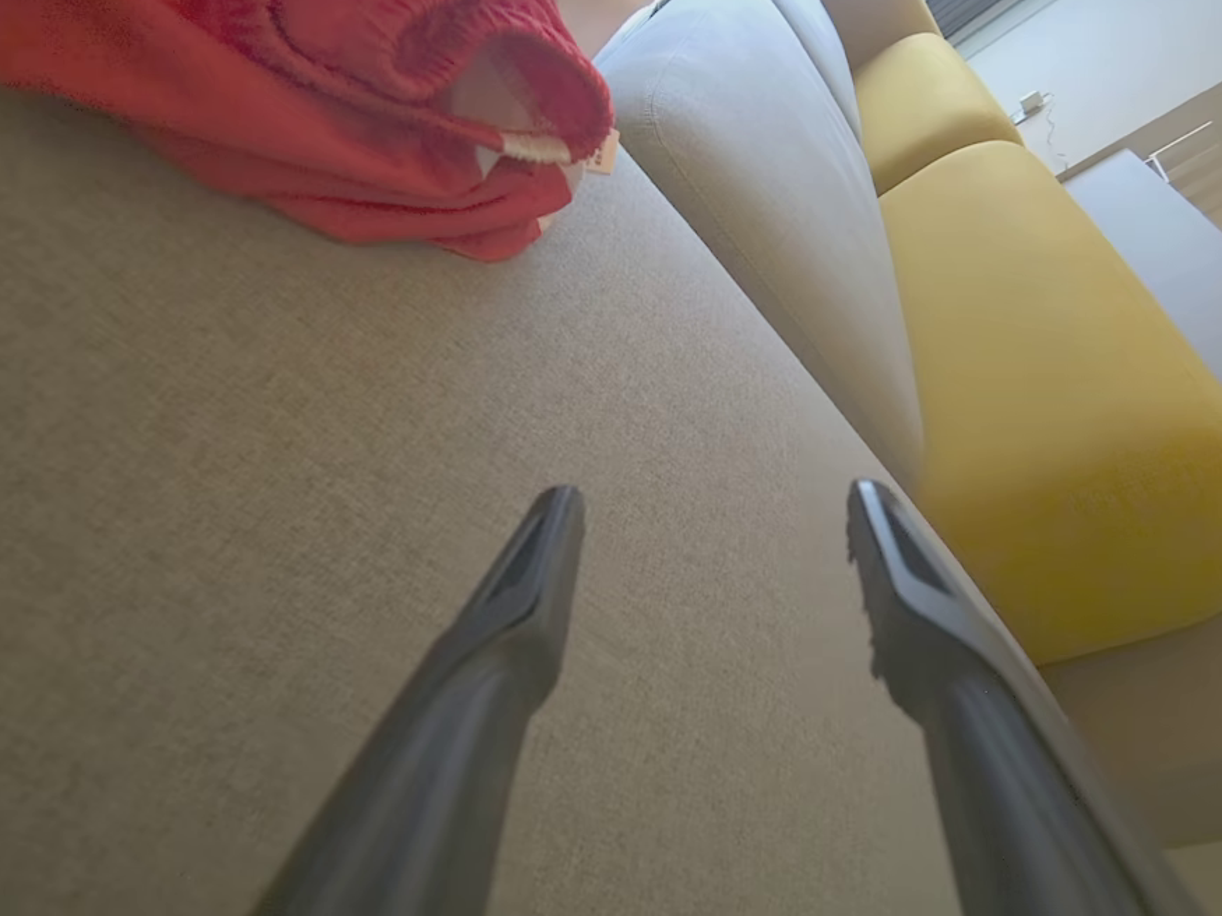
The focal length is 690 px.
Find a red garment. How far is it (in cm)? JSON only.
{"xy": [273, 32], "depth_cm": 15.6}
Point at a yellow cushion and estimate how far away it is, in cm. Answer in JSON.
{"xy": [1098, 500], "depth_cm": 79.3}
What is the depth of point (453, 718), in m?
0.069
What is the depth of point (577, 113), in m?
0.206
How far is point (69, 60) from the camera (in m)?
0.138
